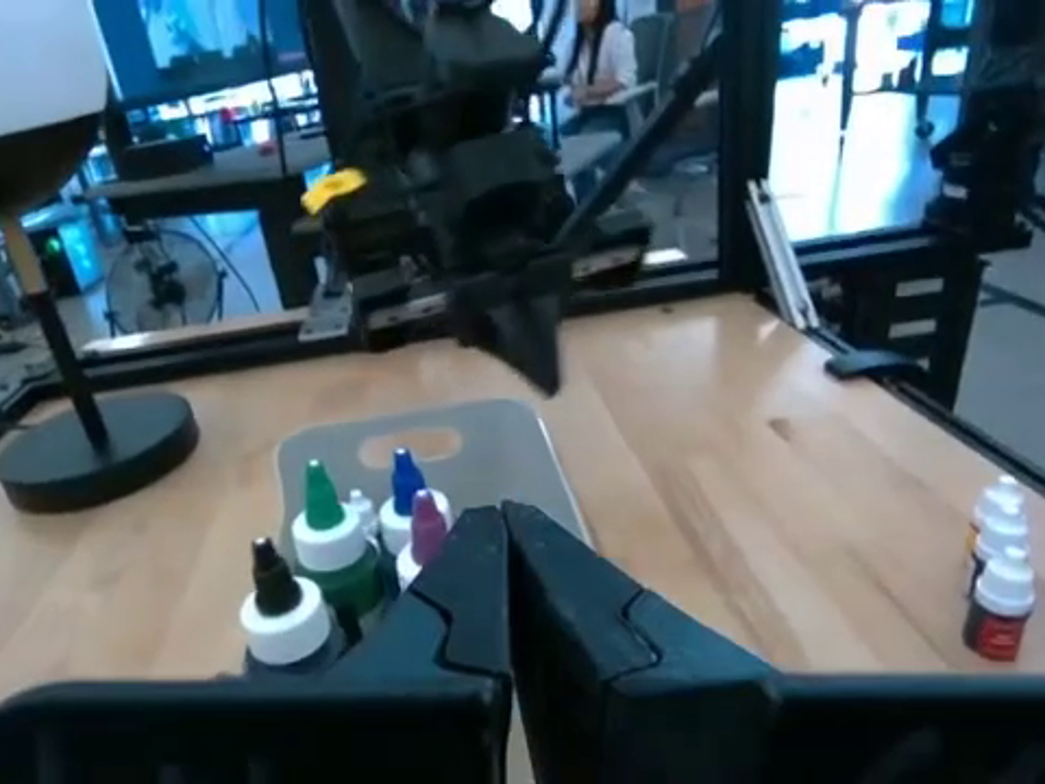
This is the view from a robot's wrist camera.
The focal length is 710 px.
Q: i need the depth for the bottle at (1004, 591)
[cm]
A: It's about 27.9 centimetres away.
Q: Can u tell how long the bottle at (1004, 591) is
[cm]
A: Probably 4.7 centimetres.
